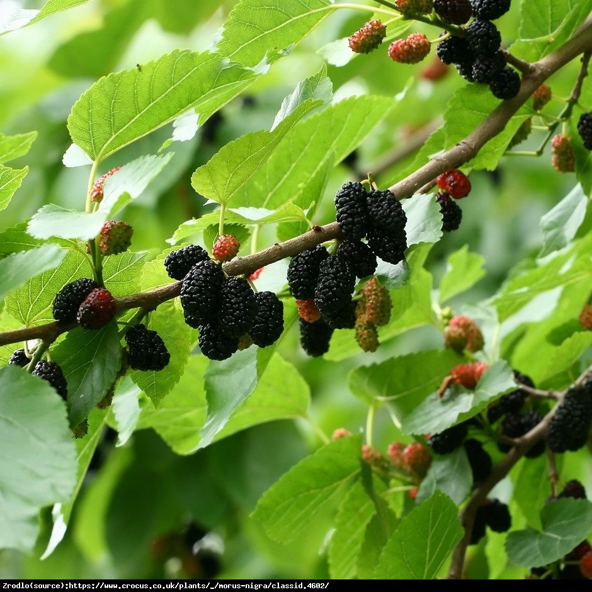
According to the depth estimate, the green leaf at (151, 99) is 45 centimeters from the camera.
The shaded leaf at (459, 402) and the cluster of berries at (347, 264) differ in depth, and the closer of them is the cluster of berries.
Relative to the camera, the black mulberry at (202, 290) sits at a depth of 44 centimeters.
